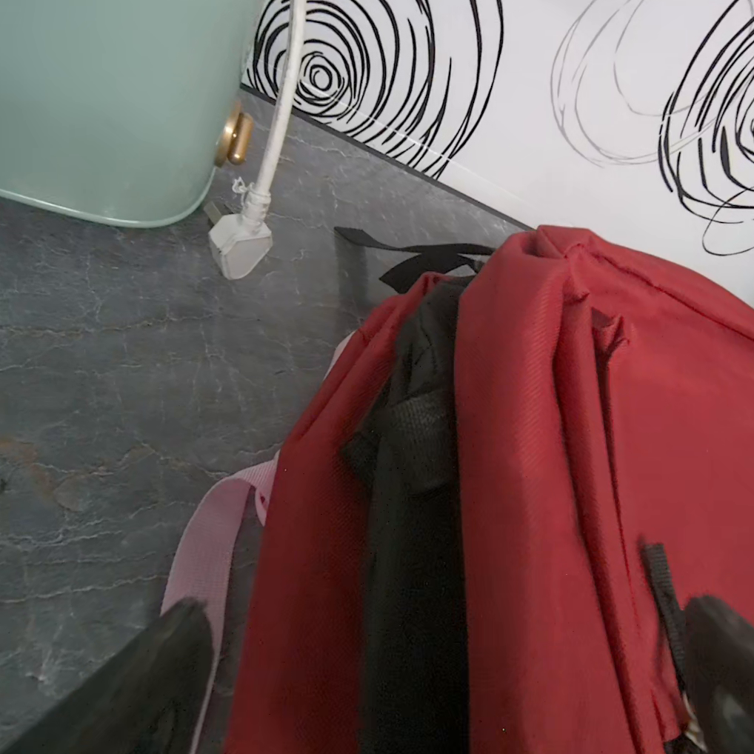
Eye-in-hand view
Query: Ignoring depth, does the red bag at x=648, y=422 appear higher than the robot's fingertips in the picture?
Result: yes
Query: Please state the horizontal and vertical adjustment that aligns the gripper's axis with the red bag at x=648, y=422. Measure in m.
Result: 0.088 to the right, 0.040 down
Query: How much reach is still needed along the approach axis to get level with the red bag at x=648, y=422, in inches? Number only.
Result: 4.4
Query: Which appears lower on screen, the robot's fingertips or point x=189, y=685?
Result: point x=189, y=685
